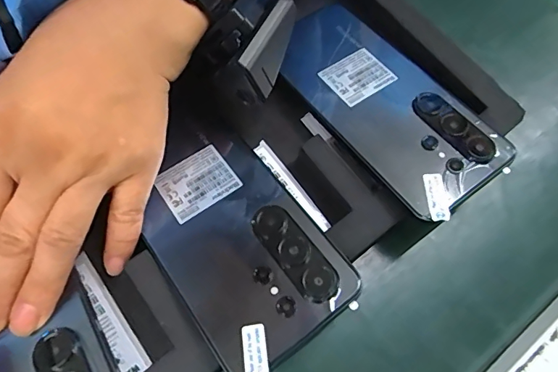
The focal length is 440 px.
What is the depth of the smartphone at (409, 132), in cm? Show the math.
Edges: (305, 17), (472, 192)
True size across the view: about 15.3 cm
Apparent size = sqrt((472 - 305)^2 + (192 - 17)^2) = 242 px
Depth = focal length * true size / apparent size = 440 * 15.3 / 242 = 27.8 cm
